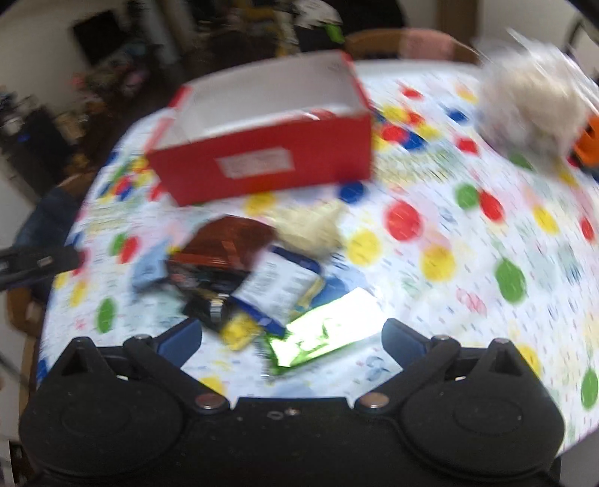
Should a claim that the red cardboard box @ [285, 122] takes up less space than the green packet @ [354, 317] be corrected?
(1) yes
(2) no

(1)

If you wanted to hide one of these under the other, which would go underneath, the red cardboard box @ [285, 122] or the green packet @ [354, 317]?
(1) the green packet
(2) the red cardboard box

(1)

